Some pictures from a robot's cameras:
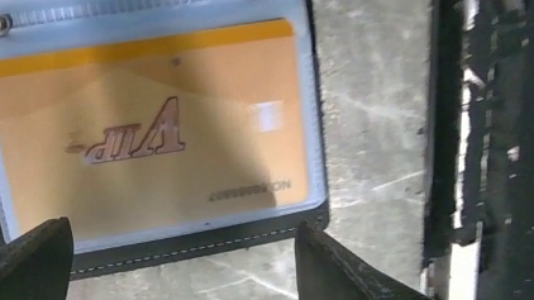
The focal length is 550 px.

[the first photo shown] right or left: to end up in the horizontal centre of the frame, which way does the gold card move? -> right
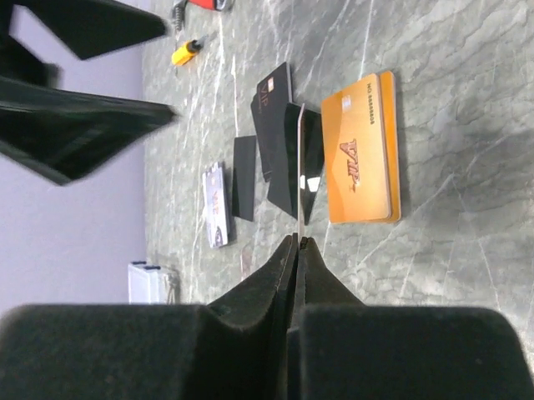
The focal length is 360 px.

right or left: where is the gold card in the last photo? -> right
